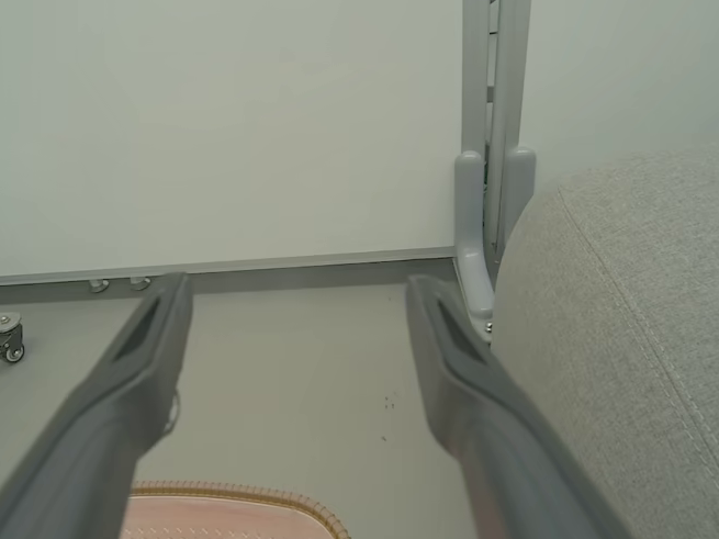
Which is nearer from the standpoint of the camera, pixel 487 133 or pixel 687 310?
pixel 687 310

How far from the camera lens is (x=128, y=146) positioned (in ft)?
2.545

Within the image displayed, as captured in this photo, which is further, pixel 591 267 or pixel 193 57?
pixel 193 57

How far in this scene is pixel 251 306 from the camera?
0.918 meters

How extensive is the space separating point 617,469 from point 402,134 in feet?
1.826

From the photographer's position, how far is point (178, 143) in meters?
0.776

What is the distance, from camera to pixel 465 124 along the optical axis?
0.768 metres

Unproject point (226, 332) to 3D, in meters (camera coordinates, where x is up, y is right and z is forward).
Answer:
(-0.103, -0.217, 0.868)

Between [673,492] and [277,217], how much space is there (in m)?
0.662

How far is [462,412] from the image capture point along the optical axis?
8.6cm

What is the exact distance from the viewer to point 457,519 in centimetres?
59.5

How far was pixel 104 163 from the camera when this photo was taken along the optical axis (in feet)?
2.592

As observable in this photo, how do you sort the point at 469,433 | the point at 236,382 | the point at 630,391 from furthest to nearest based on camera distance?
1. the point at 236,382
2. the point at 630,391
3. the point at 469,433

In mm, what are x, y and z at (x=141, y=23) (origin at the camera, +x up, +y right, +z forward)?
(333, -293, 677)

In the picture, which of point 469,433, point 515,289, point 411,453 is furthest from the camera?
point 411,453

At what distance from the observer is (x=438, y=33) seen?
0.699 m

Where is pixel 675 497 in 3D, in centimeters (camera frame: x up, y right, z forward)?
(-10.6, 14.6, 27.6)

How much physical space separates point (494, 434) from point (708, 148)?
486 millimetres

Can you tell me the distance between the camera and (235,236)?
2.847 ft

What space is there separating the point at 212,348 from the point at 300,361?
5.90 inches

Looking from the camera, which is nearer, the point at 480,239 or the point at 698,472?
the point at 698,472

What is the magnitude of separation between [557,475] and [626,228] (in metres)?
0.375

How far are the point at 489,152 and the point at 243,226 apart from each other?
38.9cm
